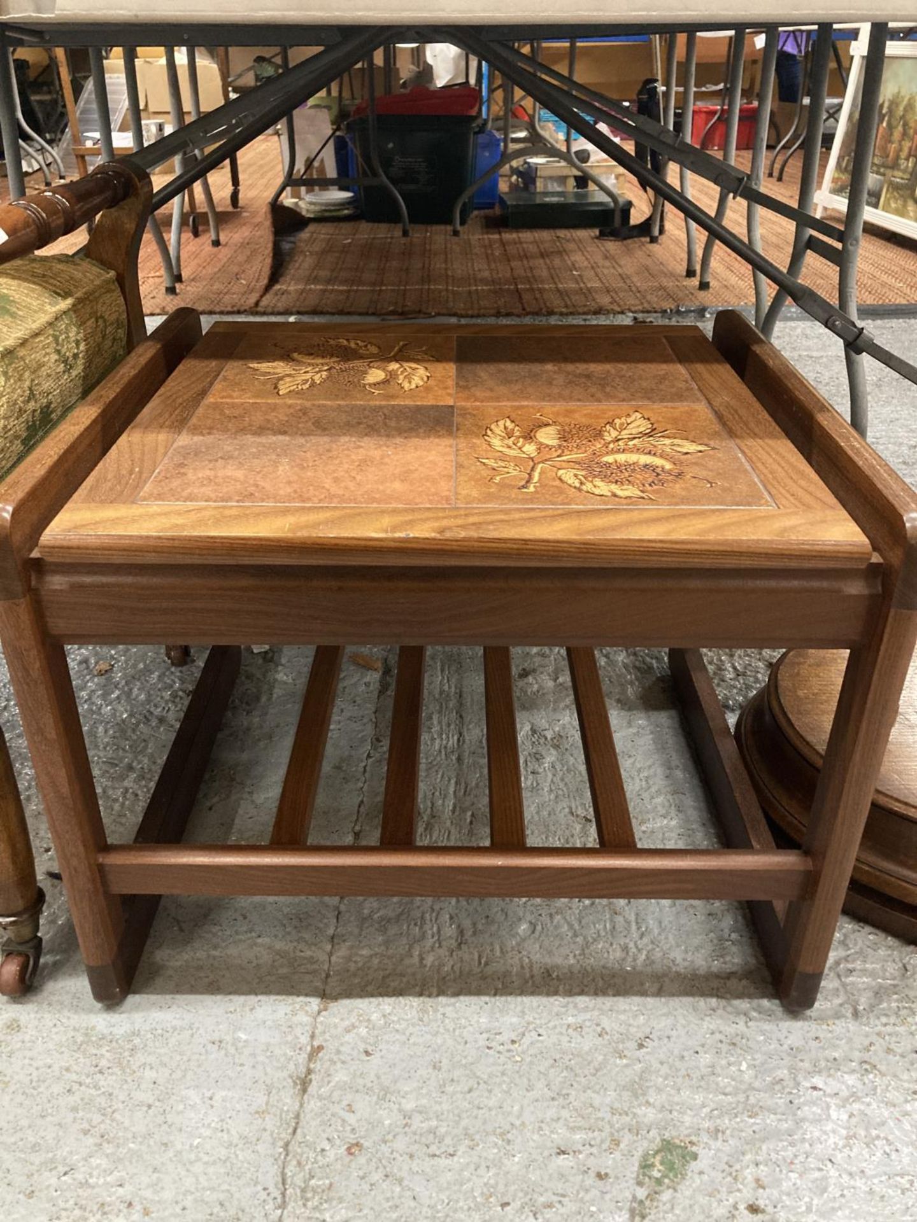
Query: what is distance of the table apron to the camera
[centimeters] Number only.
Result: 96.0
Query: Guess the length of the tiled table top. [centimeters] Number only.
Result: 47.2
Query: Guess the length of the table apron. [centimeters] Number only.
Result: 54.8
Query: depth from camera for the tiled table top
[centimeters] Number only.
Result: 100.8
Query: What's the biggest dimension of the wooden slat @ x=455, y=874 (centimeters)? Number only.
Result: 49.3
